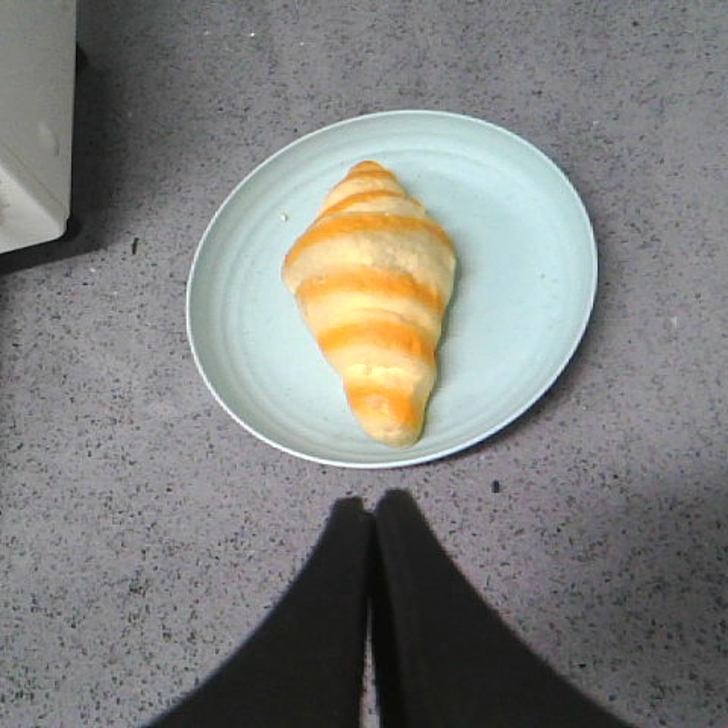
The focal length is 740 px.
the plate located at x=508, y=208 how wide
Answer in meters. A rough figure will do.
Approx. 0.20 m.
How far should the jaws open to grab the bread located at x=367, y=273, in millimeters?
Approx. 73 mm.
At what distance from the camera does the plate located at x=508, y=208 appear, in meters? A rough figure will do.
Approx. 0.38 m.
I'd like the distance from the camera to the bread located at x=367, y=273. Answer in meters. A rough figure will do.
Approx. 0.33 m.
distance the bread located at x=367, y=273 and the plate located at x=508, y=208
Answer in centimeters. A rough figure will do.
Approx. 10 cm.
